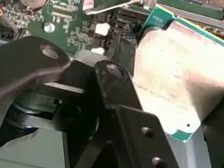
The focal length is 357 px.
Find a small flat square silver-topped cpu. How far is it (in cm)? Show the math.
Location: (181, 74)
Opposite edges: (134, 53), (218, 100)
Apparent span = sqrt((218 - 134)^2 + (100 - 53)^2) = 96 px
Real span: about 4.0 cm
Distance = focal length * real span / apparent span = 357 * 4.0 / 96 = 14.9 cm
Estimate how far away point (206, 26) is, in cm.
26.9
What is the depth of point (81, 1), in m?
0.260
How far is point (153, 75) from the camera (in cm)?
14.3
